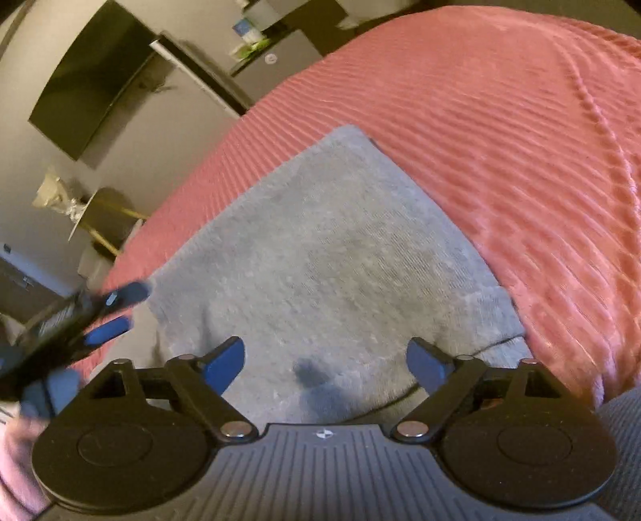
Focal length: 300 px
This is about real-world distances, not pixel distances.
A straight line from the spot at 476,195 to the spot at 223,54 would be 174.4 cm long.
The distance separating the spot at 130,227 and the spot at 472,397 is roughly 237.6 cm.
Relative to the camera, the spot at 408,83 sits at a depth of 28.6 cm.
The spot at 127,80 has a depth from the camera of 121.0 cm.
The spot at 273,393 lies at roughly 17.6 cm from the camera.
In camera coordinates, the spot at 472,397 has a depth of 7.0 cm.
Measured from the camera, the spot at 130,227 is 188.7 cm away.
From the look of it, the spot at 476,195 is 16.6 cm from the camera.
